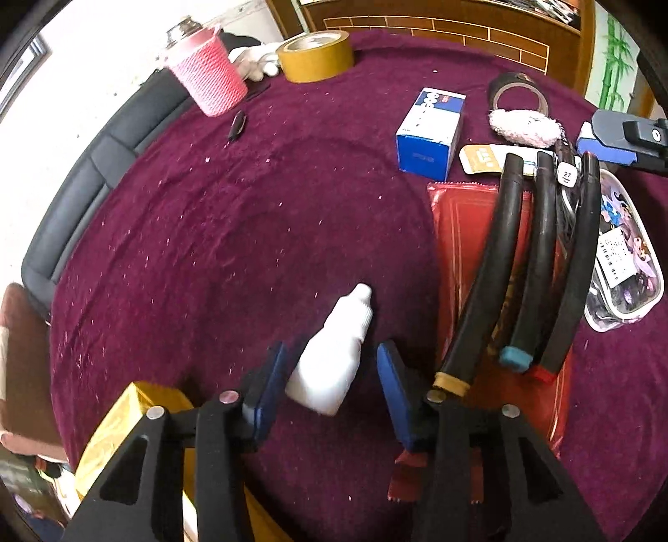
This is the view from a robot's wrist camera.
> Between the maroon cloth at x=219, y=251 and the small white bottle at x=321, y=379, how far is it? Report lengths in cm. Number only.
12.8
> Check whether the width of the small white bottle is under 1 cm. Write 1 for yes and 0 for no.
0
